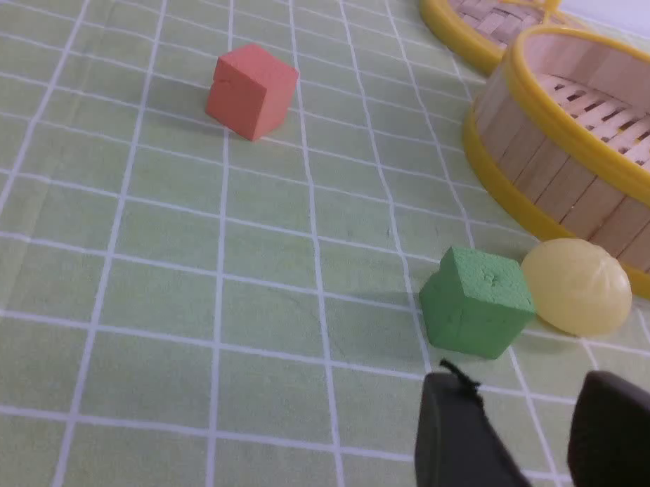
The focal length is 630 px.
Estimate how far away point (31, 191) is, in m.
0.273
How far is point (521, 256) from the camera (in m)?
0.356
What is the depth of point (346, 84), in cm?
44.4
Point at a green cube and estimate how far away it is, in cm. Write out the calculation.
Location: (477, 301)
Edge pixels: (419, 290), (535, 316)
Size in pixels = sqrt((535 - 419)^2 + (316 - 290)^2) = 119 px
True size: about 5.2 cm
Distance = focal length * true size / size in pixels = 630 * 5.2 / 119 = 27.5 cm
